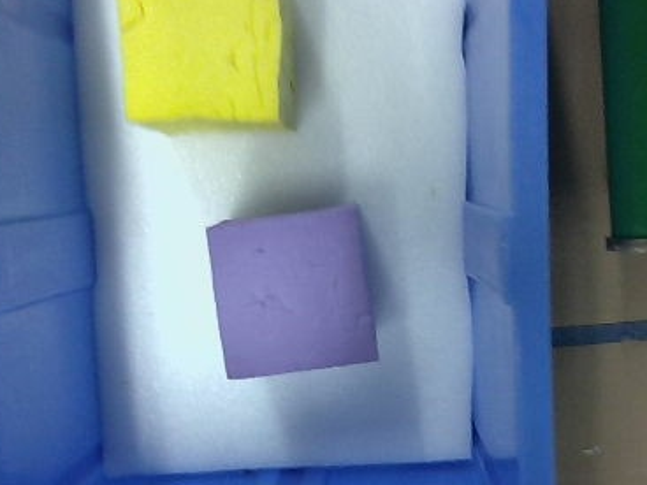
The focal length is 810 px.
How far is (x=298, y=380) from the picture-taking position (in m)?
0.372

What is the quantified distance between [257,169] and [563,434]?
7.92 inches

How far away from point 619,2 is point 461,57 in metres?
0.070

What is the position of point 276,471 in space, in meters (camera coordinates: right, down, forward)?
(-0.022, 0.110, 0.386)

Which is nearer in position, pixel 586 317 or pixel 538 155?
pixel 538 155

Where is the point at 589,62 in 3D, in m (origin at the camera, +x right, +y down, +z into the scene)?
(0.127, -0.086, 0.386)

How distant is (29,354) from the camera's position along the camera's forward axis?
31.6cm

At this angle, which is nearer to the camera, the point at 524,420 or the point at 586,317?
the point at 524,420

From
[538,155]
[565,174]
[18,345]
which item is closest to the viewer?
[538,155]

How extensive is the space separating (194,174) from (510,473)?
18.9 cm

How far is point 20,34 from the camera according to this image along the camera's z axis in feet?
1.070

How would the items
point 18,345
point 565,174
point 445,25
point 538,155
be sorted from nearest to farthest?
1. point 538,155
2. point 18,345
3. point 445,25
4. point 565,174

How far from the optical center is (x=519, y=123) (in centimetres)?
25.8

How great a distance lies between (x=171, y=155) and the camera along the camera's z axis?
371mm

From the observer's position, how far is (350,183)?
366 mm

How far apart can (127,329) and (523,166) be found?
0.203m

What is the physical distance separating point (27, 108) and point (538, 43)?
0.196 meters

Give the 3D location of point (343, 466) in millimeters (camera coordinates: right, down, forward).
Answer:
(10, 107, 384)

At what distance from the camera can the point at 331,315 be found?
12.30 inches

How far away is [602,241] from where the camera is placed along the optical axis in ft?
1.285

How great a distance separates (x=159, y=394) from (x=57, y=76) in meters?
0.146

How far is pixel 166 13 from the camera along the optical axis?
30.8cm

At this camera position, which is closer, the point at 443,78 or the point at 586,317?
the point at 443,78
